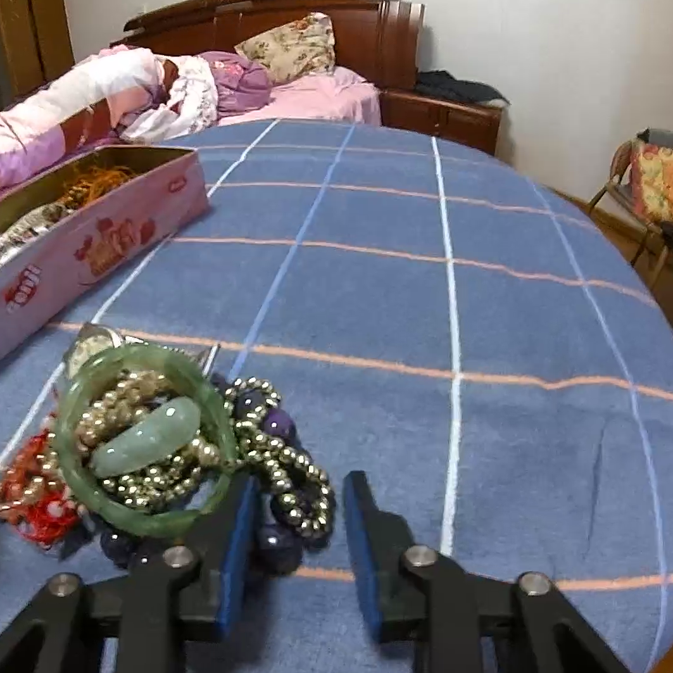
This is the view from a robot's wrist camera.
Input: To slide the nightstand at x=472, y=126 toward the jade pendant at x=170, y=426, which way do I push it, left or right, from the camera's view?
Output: Left.
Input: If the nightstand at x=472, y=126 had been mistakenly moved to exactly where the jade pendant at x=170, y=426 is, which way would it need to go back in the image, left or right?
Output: Right.
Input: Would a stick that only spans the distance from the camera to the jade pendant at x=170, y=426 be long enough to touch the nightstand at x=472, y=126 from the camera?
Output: No.
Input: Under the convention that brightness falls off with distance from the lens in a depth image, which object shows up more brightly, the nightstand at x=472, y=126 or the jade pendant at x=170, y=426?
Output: The jade pendant.
